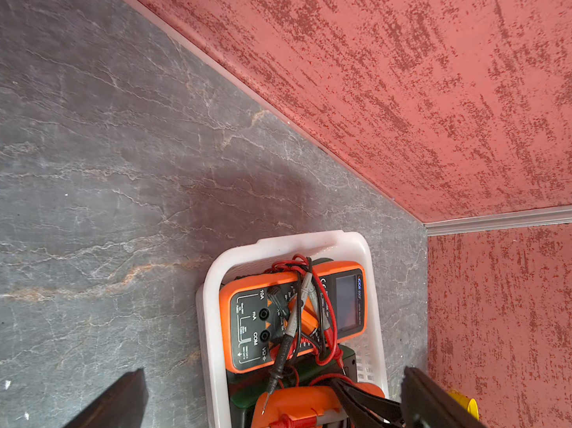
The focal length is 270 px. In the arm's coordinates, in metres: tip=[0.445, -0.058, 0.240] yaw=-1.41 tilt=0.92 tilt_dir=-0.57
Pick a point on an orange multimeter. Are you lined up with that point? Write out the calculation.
Orange multimeter: pixel (289, 410)
Spot straight below the gripper: (121, 318)
Offset right in the image ≈ 0.105 m
Offset up in the image ≈ -0.067 m
Image right, in the arm's axes = (cos(yaw), sin(yaw)) = (cos(-1.41), sin(-1.41)) = (0.160, -0.987)
Image up, in the arm's axes = (-sin(yaw), cos(yaw)) = (0.987, 0.160)
Move = offset right × image right + offset up × image up = 0.105 × (0.160, -0.987) + (-0.067) × (0.987, 0.160) = (-0.049, -0.114) m
Goal = tip + move = (0.445, -0.058) + (-0.049, -0.114) = (0.396, -0.172) m
Length of the move = √((-0.049)² + (-0.114)²) = 0.124 m
Lined up (within 0.02 m)? 0.124 ≥ 0.02, so no
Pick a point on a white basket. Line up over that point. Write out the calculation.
White basket: pixel (305, 240)
Spot straight below the gripper: (121, 318)
Offset right in the image ≈ 0.150 m
Offset up in the image ≈ 0.076 m
Image right, in the arm's axes = (cos(yaw), sin(yaw)) = (cos(-1.41), sin(-1.41)) = (0.160, -0.987)
Image up, in the arm's axes = (-sin(yaw), cos(yaw)) = (0.987, 0.160)
Move = offset right × image right + offset up × image up = 0.150 × (0.160, -0.987) + 0.076 × (0.987, 0.160) = (0.099, -0.136) m
Goal = tip + move = (0.445, -0.058) + (0.099, -0.136) = (0.544, -0.194) m
Length of the move = √(0.099² + (-0.136)²) = 0.168 m
Lined up to begin with (within 0.02 m)? 0.168 ≥ 0.02, so no
